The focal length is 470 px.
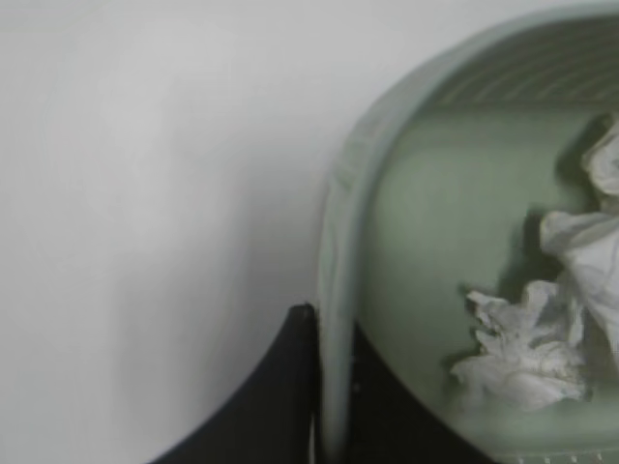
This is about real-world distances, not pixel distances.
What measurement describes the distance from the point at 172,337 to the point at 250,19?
0.432 feet

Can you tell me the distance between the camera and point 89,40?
17.9 centimetres

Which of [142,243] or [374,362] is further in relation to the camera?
[142,243]

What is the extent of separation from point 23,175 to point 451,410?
0.188 metres

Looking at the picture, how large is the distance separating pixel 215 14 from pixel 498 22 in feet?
0.388

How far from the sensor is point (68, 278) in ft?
0.612

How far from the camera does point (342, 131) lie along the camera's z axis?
0.199 meters

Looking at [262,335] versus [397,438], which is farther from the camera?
[262,335]

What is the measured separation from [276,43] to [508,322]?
14.1 cm

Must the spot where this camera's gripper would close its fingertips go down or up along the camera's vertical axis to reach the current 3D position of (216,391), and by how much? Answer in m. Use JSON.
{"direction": "down", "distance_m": 0.039}

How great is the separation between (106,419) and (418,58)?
0.644 feet

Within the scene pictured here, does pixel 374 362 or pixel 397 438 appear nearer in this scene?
pixel 397 438

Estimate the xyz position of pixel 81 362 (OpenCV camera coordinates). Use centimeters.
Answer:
(-9.1, 5.9, 19.1)

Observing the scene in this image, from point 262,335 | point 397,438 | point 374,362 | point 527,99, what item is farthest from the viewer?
point 262,335

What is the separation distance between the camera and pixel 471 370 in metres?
0.185

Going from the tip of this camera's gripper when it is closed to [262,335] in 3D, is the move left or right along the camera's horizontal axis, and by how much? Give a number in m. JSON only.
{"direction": "left", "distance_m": 0.023}

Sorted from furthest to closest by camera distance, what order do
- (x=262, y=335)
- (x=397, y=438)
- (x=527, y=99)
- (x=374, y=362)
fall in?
(x=262, y=335) → (x=527, y=99) → (x=374, y=362) → (x=397, y=438)

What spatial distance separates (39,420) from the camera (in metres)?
0.191

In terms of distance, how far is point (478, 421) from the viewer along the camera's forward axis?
19.1 cm

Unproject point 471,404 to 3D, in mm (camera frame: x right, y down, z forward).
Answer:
(64, 74, 189)

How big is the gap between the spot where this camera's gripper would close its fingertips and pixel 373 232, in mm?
68

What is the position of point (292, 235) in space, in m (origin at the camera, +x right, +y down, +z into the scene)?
(-0.007, 0.008, 0.201)

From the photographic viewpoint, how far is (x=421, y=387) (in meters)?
0.187

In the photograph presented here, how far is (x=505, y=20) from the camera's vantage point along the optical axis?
204mm

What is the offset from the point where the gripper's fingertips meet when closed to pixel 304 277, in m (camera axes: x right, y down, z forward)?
(-0.005, -0.009, 0.084)

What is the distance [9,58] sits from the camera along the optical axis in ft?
0.573

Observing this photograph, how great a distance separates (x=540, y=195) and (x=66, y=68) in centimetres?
18.5
